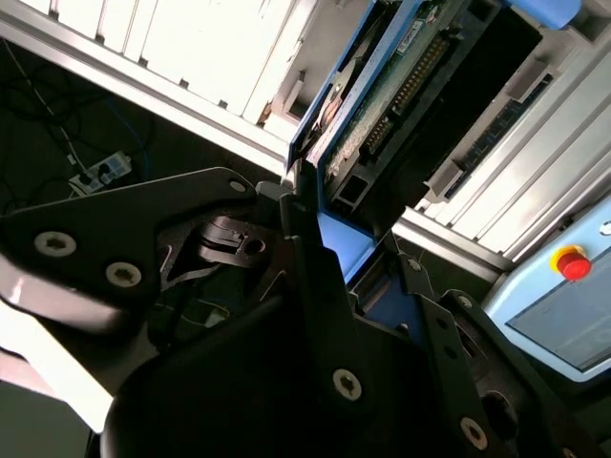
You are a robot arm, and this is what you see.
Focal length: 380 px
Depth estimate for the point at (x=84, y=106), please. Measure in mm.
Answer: Looks like 1189 mm.
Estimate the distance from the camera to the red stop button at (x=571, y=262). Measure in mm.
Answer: It's 390 mm away.
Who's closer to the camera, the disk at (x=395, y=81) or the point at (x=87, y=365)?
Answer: Looks like the point at (x=87, y=365).
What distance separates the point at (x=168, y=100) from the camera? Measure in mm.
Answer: It's about 364 mm away.
